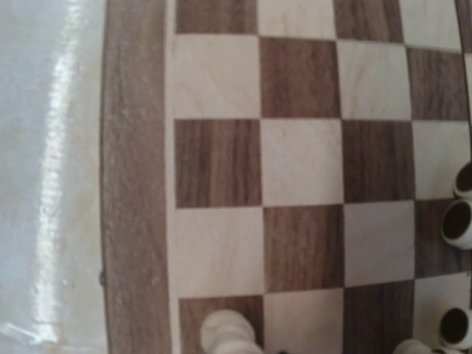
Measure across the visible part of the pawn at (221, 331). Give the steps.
True size ≈ 1.8 cm
Edge pixels: (200, 331), (254, 331)
Apparent size = 254 - 200 = 54 px
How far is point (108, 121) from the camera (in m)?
0.12
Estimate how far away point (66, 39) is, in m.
0.15
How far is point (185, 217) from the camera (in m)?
0.13
